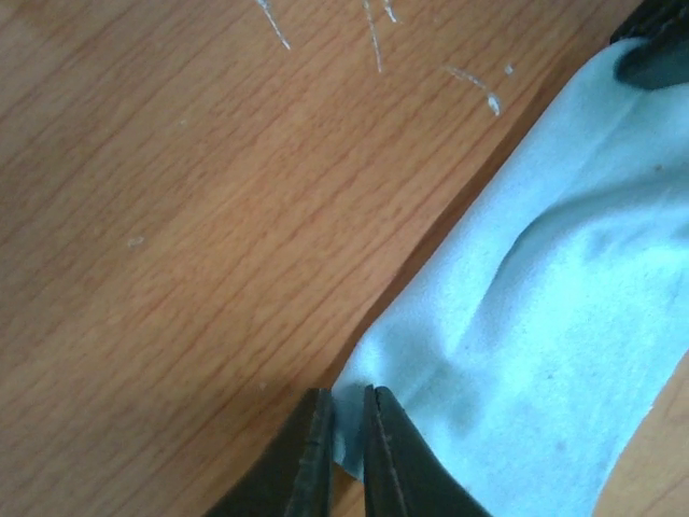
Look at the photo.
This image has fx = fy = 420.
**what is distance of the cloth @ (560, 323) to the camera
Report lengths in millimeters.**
101 millimeters.

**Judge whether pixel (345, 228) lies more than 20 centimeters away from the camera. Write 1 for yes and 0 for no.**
0

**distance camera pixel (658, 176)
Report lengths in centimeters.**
10 centimeters.

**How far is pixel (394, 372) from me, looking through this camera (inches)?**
4 inches.

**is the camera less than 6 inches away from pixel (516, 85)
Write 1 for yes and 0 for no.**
1

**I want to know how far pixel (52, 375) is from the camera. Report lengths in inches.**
4 inches.

